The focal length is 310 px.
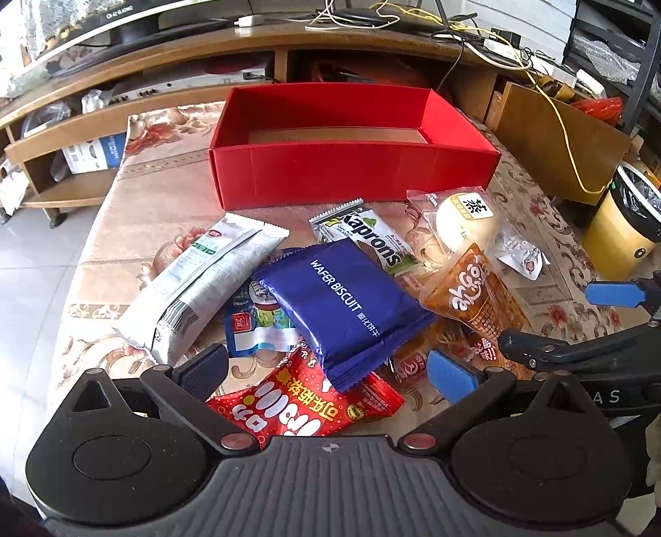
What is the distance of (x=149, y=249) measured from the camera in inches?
9.74

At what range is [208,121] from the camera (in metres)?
0.420

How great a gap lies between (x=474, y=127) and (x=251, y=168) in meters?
0.250

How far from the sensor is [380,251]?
24.5 cm

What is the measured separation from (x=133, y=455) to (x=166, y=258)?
0.226m

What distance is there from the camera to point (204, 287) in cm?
19.4

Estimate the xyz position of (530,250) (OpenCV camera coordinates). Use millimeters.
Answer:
(197, -19, 259)

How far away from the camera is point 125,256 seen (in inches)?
9.46

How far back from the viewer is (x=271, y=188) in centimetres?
27.3

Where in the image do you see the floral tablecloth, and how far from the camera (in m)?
(136,197), 0.294 m

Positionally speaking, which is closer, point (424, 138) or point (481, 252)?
point (481, 252)

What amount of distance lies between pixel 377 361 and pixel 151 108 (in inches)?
20.38

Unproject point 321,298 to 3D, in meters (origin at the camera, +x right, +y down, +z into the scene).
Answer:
(-0.006, 0.019, 0.192)

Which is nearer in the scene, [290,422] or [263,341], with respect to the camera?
[290,422]

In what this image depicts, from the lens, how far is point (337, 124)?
16.02 inches

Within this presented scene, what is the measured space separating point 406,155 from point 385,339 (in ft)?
0.583

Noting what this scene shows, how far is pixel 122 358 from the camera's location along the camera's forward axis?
18.3cm

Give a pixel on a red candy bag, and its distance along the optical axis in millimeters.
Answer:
[306, 405], 163 millimeters

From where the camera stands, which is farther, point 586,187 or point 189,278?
point 586,187
